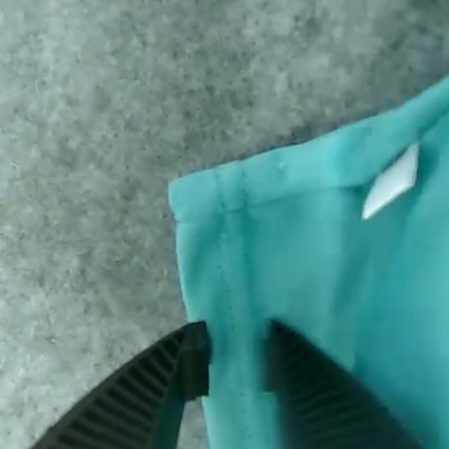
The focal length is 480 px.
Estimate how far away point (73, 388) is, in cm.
14.2
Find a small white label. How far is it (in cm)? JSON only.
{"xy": [391, 182], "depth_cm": 11.5}
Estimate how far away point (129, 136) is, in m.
0.133
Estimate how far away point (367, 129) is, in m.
0.118
